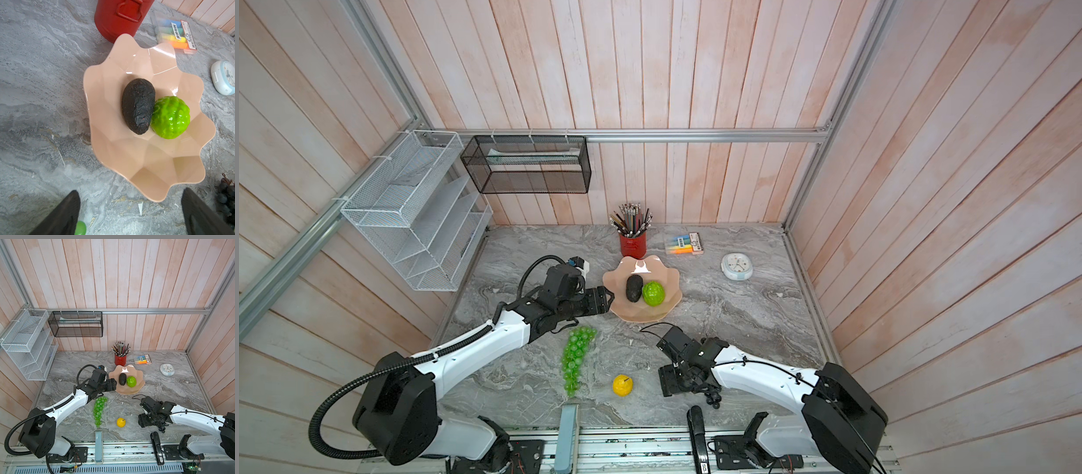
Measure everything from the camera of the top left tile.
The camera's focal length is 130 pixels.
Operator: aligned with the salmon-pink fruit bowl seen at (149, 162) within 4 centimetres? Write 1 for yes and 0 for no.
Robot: 0
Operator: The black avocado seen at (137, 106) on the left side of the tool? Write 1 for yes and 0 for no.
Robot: 0
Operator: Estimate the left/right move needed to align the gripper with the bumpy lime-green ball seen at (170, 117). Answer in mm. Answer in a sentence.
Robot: The sideways correction needed to align the end effector with the bumpy lime-green ball seen at (170, 117) is 70 millimetres to the right.
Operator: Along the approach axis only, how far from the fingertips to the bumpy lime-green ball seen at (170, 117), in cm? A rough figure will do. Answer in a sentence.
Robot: Along the tool axis, the bumpy lime-green ball seen at (170, 117) sits beyond the tool tip by 14 centimetres.
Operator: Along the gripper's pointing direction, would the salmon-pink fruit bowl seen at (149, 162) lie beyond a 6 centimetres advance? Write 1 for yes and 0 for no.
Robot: 1
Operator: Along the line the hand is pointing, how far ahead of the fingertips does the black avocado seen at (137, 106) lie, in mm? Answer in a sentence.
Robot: Ignoring sideways offset, the black avocado seen at (137, 106) is ahead of the fingertips along the gripper's pointing direction by 138 millimetres.
